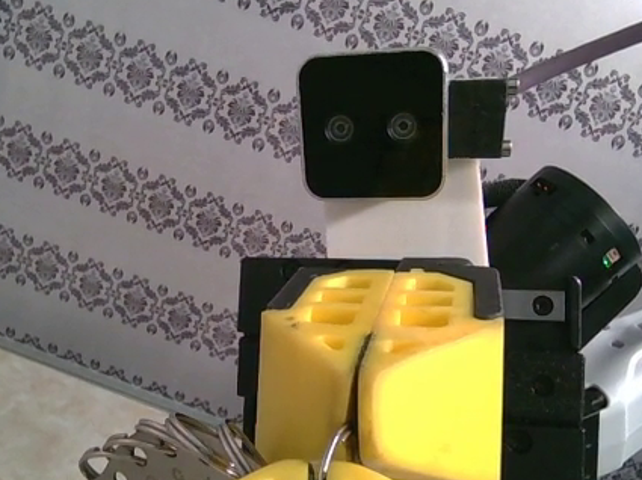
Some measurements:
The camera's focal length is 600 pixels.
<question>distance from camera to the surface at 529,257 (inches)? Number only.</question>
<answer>9.3</answer>
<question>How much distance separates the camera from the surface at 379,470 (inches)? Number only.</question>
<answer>3.8</answer>
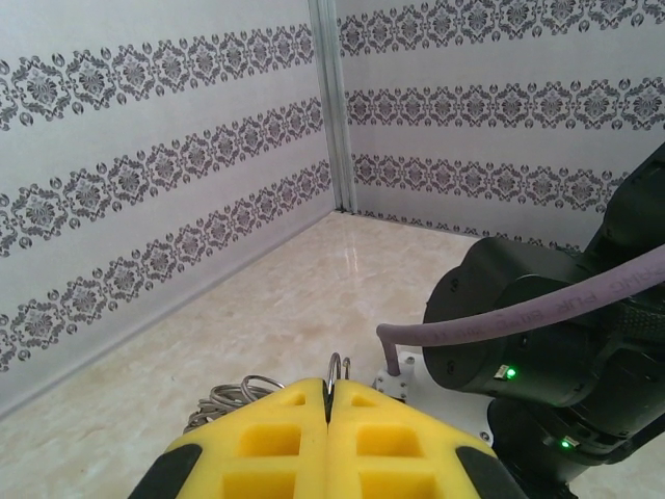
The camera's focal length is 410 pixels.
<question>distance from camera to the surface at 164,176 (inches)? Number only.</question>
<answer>24.5</answer>
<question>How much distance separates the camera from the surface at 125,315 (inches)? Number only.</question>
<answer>24.1</answer>
